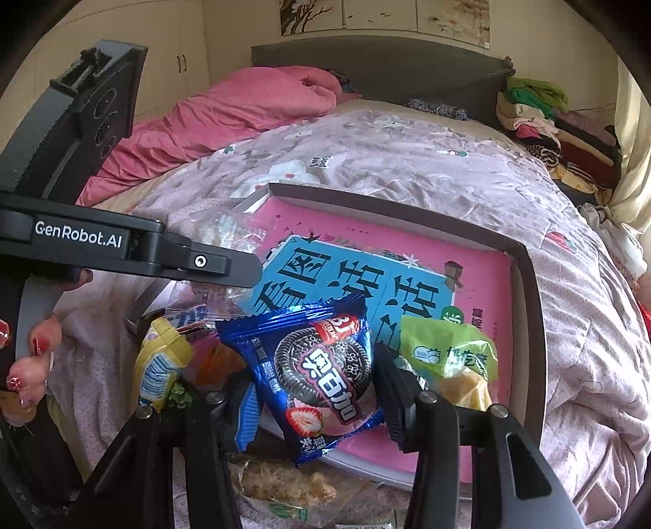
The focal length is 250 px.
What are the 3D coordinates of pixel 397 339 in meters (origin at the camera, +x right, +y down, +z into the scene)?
(0.052, 0.039, 0.167)

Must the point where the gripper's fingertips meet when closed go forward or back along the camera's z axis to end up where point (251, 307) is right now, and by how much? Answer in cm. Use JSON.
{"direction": "forward", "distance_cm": 6.6}

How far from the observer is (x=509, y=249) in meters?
0.195

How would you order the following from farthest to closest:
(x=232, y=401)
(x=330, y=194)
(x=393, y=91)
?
(x=393, y=91), (x=330, y=194), (x=232, y=401)

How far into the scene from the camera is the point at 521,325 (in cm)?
15.2

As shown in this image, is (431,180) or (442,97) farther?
(442,97)

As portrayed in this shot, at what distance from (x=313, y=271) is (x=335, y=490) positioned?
0.170m

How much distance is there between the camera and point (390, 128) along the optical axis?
61.5cm

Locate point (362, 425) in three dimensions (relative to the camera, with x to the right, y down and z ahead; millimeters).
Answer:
(17, 60, 94)

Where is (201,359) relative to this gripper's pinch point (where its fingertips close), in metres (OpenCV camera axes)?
(-0.084, 0.015, 0.022)

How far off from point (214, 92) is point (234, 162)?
327mm

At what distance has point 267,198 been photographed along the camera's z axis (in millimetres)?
288

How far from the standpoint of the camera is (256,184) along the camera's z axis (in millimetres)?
328

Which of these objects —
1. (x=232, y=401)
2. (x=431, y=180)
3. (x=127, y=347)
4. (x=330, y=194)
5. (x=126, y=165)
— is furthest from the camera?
(x=126, y=165)

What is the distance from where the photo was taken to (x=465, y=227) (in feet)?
0.703

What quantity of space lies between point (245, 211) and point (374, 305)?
177 mm

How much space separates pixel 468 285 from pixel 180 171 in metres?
0.551

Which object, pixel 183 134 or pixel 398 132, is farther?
pixel 398 132

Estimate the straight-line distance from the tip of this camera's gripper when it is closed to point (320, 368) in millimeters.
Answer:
35

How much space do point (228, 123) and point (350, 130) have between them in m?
0.348

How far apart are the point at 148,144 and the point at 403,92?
168.6cm

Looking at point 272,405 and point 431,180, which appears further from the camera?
point 431,180

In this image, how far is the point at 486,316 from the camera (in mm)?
170

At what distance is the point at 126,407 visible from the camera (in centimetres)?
12.6

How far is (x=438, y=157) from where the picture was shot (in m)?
0.468

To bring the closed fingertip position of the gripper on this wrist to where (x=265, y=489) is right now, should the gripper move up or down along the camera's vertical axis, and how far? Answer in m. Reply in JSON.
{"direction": "down", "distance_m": 0.055}

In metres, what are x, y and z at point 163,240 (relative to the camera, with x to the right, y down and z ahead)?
(-0.055, -0.015, 0.073)
